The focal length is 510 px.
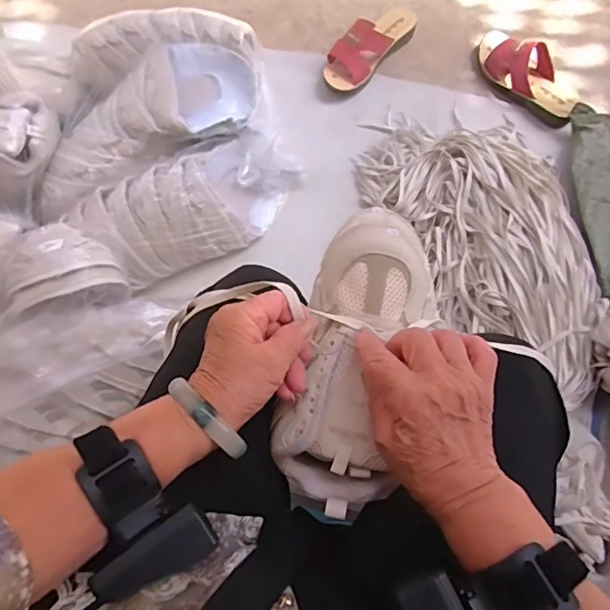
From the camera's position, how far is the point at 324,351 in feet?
1.295

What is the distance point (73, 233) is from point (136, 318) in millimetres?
144

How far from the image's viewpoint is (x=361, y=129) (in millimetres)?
976

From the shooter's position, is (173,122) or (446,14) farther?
(446,14)

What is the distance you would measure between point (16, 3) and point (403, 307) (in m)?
1.180

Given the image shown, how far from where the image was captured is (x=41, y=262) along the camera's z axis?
2.234 ft

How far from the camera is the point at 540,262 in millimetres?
780

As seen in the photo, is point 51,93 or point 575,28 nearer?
point 51,93

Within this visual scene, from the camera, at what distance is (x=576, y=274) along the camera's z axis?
0.795 m

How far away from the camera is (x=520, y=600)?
0.267 metres

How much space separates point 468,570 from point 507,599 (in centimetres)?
2.4

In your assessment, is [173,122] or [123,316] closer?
[123,316]

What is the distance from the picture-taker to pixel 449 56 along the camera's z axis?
3.355 feet

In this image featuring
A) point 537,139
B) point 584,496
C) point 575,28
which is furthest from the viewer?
point 575,28

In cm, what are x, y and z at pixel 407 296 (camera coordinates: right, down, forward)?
(8.2, -0.7, 40.5)

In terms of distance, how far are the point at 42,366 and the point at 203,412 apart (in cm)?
45.6

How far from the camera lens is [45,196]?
81.6 centimetres

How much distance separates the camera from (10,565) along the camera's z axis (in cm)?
25.1

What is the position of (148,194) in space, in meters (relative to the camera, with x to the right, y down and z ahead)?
(-0.237, -0.167, 0.772)

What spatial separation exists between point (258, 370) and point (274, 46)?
2.851ft

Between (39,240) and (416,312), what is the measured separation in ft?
1.754

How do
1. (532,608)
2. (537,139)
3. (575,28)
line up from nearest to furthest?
(532,608) < (537,139) < (575,28)

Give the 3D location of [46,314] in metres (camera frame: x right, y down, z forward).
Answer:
(-0.348, 0.013, 0.685)
